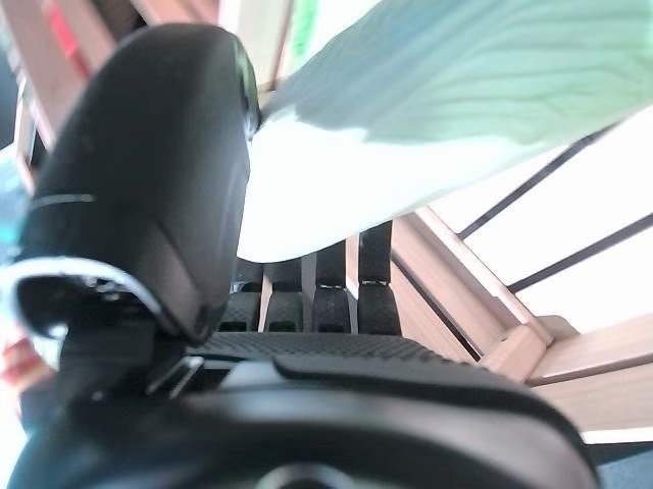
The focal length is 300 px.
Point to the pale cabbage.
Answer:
(429, 92)

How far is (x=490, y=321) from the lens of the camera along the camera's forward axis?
32.1 centimetres

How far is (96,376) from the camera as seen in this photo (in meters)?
0.051
